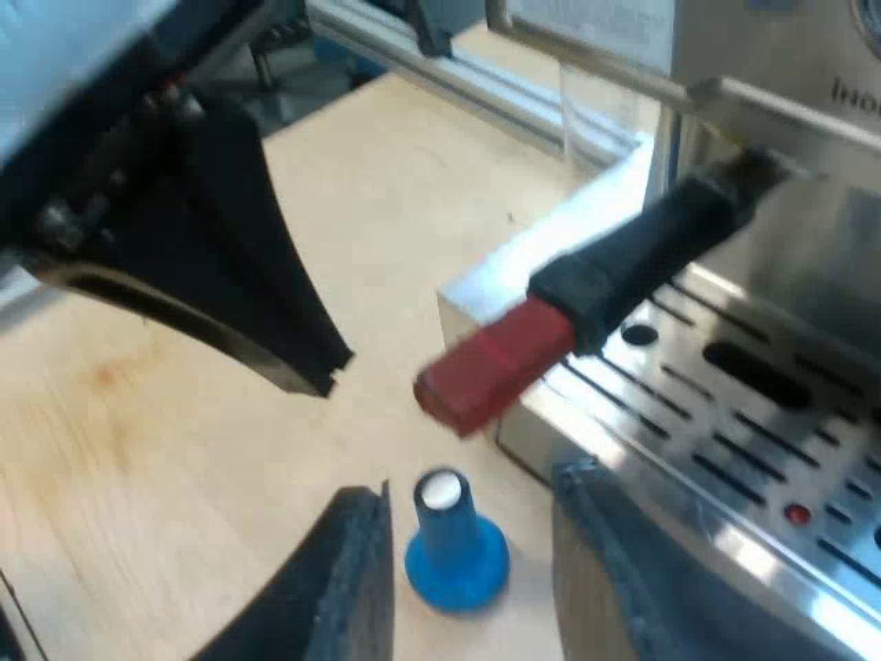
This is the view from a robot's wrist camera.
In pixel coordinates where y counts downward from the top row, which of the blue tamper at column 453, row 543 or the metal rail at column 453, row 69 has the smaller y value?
the metal rail

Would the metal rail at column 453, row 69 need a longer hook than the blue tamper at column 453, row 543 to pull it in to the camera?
yes

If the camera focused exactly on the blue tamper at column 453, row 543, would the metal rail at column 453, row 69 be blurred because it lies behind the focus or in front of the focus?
behind the focus

